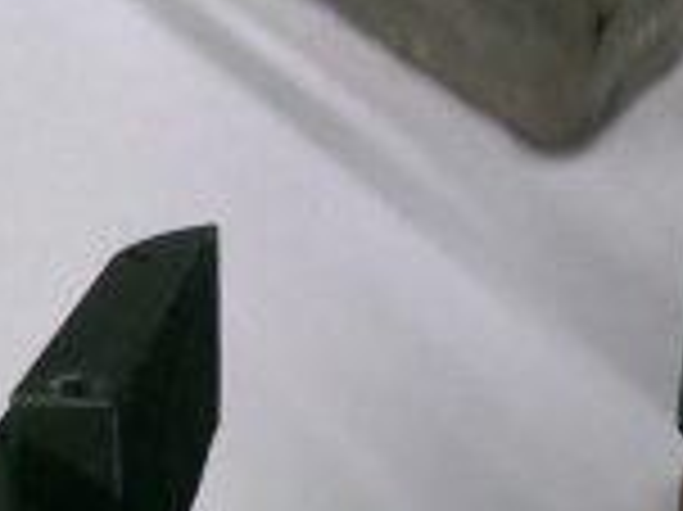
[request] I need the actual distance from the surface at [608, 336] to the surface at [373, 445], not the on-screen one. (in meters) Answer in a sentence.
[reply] The vector from the surface at [608, 336] to the surface at [373, 445] has a length of 0.048 meters.
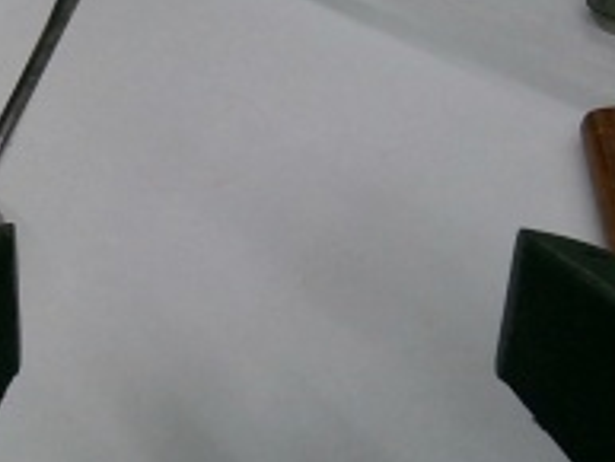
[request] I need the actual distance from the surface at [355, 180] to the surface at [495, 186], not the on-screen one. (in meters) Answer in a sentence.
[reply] The vector from the surface at [355, 180] to the surface at [495, 186] has a length of 0.033 meters.
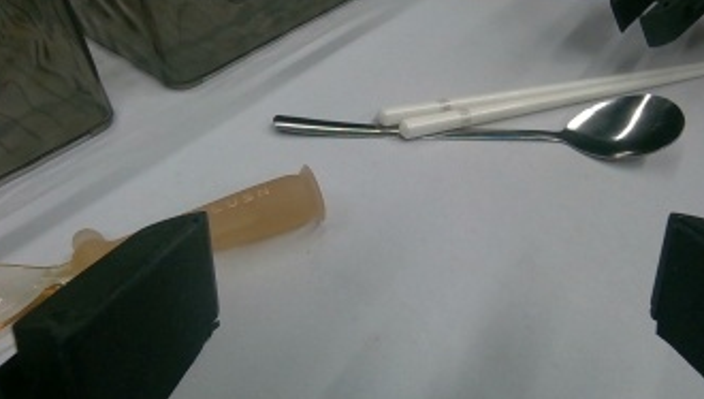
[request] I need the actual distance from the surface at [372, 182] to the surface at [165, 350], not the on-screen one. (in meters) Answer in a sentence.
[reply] The vector from the surface at [372, 182] to the surface at [165, 350] has a length of 0.126 meters.
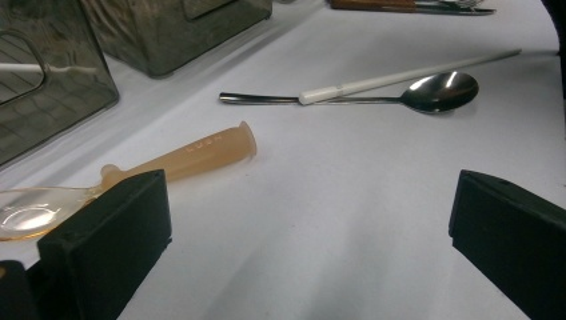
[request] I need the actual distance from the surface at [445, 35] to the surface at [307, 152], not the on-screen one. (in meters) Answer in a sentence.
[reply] The vector from the surface at [445, 35] to the surface at [307, 152] has a length of 0.234 meters.
